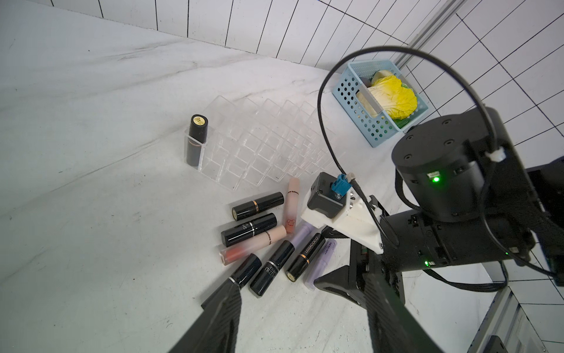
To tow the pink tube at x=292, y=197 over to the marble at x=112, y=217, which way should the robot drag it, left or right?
left

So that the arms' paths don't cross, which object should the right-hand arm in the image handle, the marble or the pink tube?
the pink tube

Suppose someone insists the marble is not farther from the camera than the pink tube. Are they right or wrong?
right

